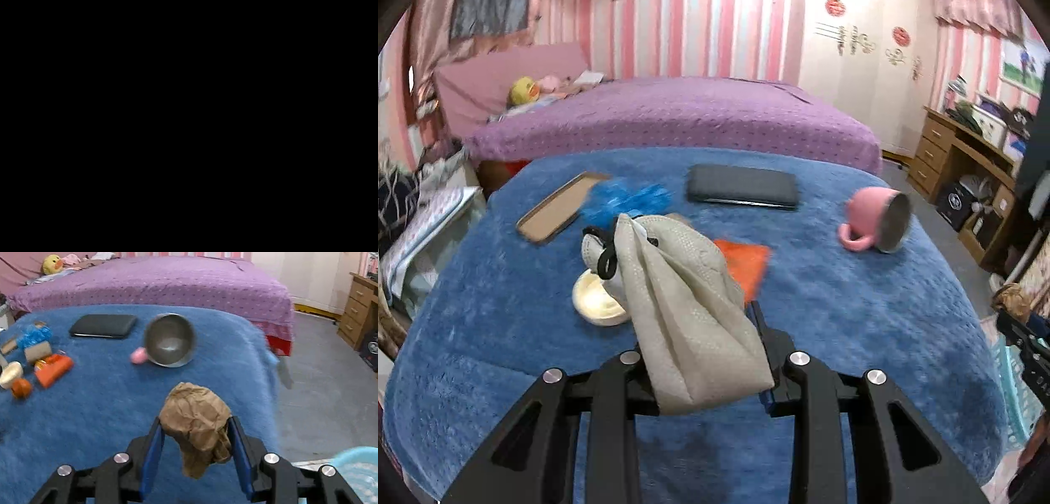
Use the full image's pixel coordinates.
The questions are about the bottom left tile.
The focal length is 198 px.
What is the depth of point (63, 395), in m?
0.239
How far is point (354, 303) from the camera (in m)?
1.457
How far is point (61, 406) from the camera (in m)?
0.222
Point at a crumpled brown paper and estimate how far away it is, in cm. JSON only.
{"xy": [198, 425], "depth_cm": 10.0}
